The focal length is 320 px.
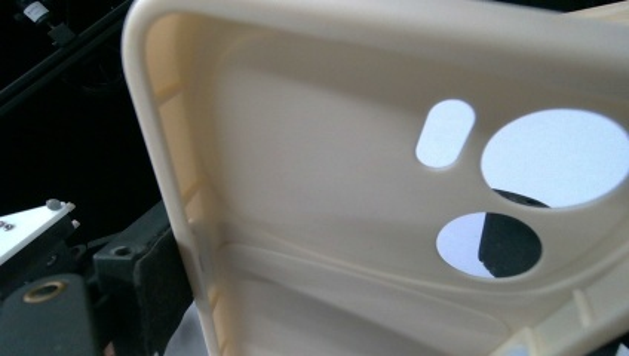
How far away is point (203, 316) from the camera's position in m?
0.087

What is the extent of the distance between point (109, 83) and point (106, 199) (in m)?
0.358

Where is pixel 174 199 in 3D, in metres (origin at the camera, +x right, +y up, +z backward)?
(-0.029, -0.005, -0.068)

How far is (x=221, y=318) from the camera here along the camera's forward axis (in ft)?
0.314

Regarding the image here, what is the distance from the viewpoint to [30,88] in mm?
811

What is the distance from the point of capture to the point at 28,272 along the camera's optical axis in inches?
8.15

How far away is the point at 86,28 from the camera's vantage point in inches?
33.93

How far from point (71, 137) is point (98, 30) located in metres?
0.315

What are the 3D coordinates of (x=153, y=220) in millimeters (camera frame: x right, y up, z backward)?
(-38, -10, -75)

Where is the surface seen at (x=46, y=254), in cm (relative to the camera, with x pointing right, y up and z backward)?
(-18.1, -5.2, -21.7)

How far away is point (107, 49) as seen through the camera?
904mm

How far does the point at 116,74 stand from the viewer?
950 millimetres

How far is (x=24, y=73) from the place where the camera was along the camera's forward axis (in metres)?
0.821

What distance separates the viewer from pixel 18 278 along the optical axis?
0.202m

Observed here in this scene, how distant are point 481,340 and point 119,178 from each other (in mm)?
1157
